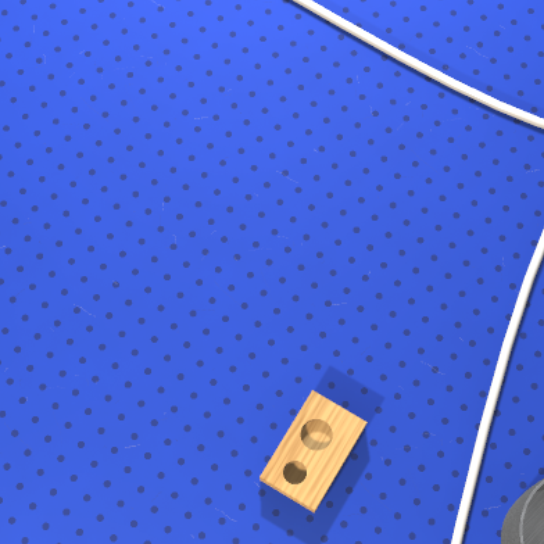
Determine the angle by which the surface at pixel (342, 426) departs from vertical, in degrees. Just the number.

90

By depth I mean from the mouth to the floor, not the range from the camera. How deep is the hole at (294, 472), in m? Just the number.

0.010

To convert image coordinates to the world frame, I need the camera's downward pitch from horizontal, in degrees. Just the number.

72

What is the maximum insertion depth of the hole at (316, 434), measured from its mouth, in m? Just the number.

0.006

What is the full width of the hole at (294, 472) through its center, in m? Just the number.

0.014

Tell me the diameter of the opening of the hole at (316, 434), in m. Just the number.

0.019

